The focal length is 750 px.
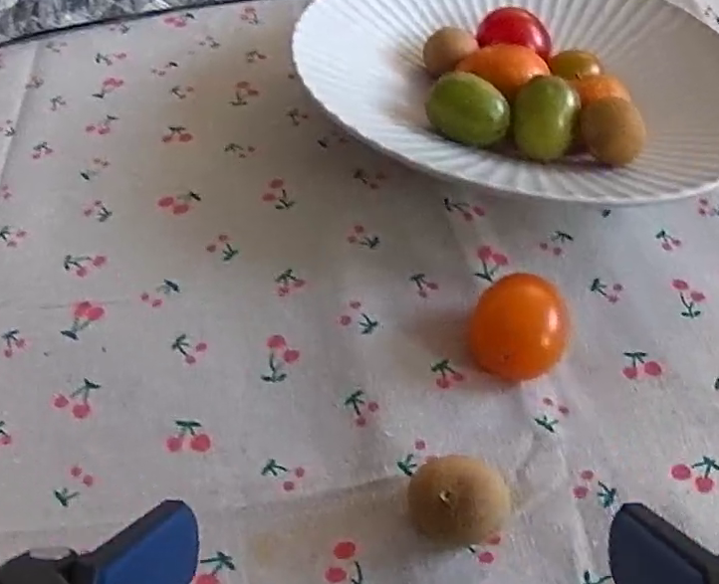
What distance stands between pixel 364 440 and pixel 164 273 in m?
0.106

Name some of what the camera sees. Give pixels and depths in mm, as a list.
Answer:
- small brown kiwi (458, 497): 189 mm
- cherry-print tablecloth (18, 366): 246 mm
- orange tomato (518, 326): 229 mm

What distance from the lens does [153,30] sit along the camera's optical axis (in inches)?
15.71

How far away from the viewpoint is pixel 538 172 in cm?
27.6

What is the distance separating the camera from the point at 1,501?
209mm

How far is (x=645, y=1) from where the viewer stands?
357 mm

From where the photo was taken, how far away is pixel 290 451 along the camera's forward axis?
224 mm

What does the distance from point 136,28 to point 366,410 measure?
287mm

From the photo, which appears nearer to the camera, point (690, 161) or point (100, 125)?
point (690, 161)

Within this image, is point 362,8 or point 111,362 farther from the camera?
point 362,8

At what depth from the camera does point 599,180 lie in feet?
0.873

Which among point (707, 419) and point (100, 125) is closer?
point (707, 419)

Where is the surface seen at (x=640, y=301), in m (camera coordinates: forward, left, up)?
(0.263, -0.104, -0.003)

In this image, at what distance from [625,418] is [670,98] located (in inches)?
6.83

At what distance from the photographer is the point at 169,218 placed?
0.972 feet

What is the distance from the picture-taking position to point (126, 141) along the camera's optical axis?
1.089 ft

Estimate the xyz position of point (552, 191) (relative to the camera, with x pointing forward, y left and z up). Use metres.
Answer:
(0.243, -0.065, 0.034)

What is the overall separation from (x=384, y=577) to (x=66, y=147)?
24.9cm
